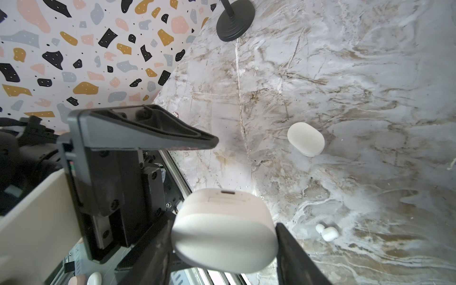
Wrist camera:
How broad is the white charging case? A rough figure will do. ~5 cm.
